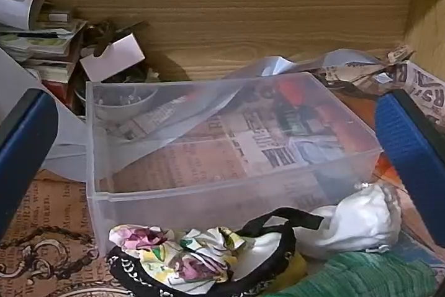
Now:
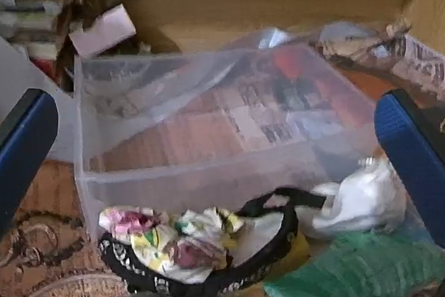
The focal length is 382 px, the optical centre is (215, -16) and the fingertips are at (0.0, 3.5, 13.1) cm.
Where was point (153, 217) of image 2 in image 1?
[160, 234]
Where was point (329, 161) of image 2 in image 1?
[329, 184]
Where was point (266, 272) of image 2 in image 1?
[264, 287]
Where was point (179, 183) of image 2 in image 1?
[184, 204]
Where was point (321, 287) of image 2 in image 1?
out of view
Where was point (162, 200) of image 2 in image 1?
[169, 219]
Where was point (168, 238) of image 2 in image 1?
[174, 254]
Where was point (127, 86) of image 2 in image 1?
[136, 110]
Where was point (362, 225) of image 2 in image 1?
[357, 245]
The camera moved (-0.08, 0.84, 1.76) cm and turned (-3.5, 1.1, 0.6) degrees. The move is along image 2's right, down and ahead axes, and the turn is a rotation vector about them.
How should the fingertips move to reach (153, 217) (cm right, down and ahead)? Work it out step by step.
In image 1: (160, 234)
Lens distortion: too large to triangulate
Depth by eye ~ 17.9 cm
Right of the camera ~ -3.4 cm
Down from the camera ~ 12.8 cm
From the fingertips = (right, down, depth) - fingertips = (-3.4, 12.8, 17.9) - (0.0, 3.5, 13.1) = (-3.4, 9.3, 4.8) cm
Between the fingers? no
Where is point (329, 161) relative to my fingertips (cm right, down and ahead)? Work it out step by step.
In image 1: (329, 184)
Lens distortion: too large to triangulate
Depth by eye ~ 28.2 cm
Right of the camera ~ 9.5 cm
Down from the camera ~ 14.7 cm
From the fingertips = (right, down, depth) - fingertips = (9.5, 14.7, 28.2) - (0.0, 3.5, 13.1) = (9.5, 11.2, 15.1) cm
Between the fingers? no
